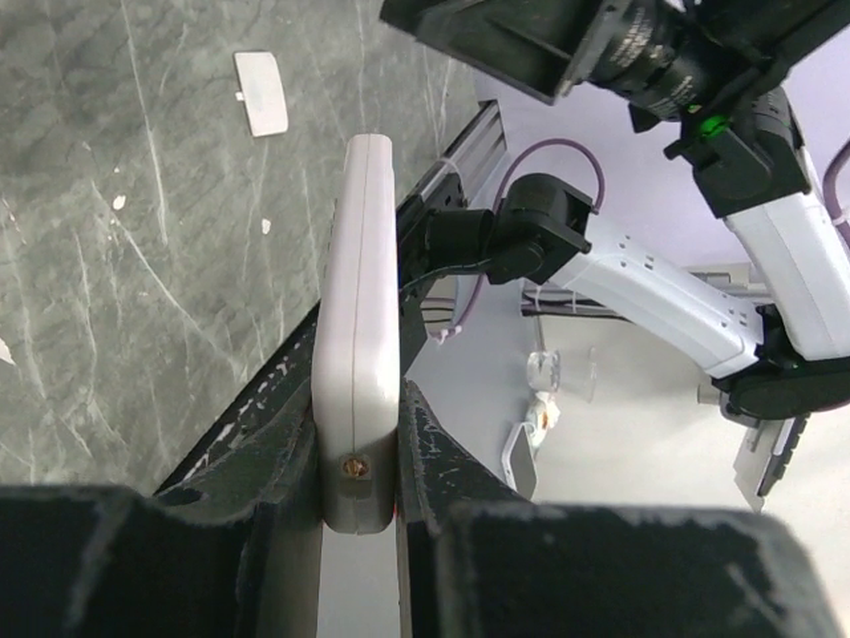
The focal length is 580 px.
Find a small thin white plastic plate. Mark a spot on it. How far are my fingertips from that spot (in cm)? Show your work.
Where the fingertips would meet: at (365, 390), depth ~ 14.9 cm
Small thin white plastic plate: at (255, 63), depth ~ 35.2 cm
Forward = object depth - fingertip depth = 35.2 - 14.9 = 20.3 cm
Right of the fingertips ~ -7.6 cm
Down from the fingertips ~ -17.7 cm
Distance = sqrt(forward**2 + right**2 + down**2) = sqrt(20.3**2 + (-7.6)**2 + (-17.7)**2) = 28.0 cm
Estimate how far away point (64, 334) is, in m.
0.257
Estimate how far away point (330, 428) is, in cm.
10.5
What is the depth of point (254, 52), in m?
0.356
